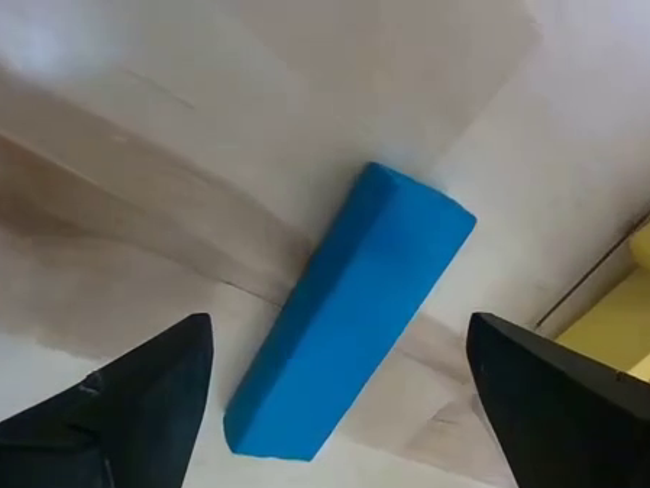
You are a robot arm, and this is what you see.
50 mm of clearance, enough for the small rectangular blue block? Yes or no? yes
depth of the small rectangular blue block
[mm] 114 mm
